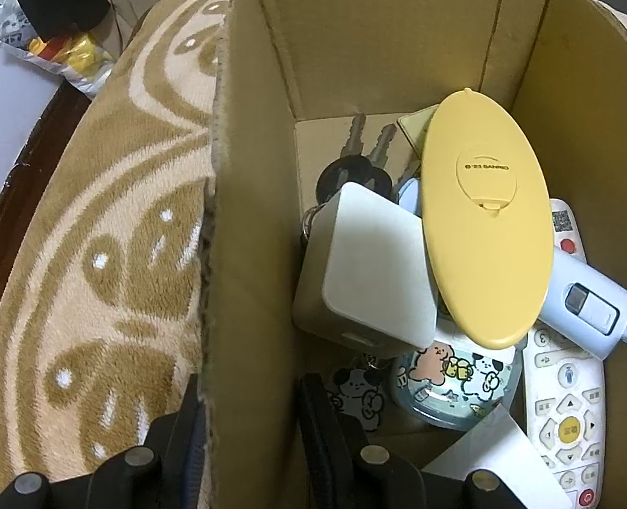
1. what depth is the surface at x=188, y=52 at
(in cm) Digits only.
28.2
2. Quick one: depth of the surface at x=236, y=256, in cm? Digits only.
7.4
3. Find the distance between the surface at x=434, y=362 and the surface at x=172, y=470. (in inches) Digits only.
3.8
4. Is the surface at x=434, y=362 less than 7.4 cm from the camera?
no
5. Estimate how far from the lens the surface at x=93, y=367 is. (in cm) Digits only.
17.7
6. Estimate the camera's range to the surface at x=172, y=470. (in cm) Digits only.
6.6
